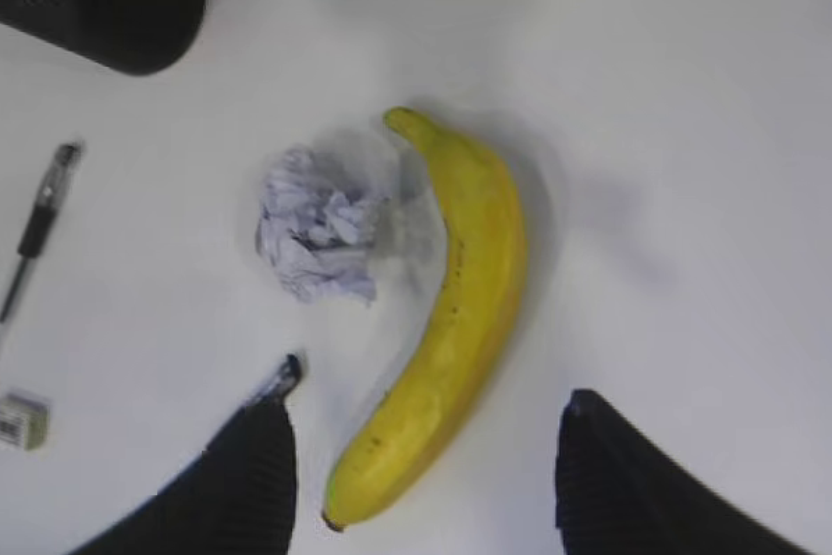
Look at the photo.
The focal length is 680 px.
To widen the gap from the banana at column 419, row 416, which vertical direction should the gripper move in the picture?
up

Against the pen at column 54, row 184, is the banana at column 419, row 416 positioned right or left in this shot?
right

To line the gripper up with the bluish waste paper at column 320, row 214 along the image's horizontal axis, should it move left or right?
left

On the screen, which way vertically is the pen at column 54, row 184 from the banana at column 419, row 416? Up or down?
up

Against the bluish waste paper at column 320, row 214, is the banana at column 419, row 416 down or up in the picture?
down

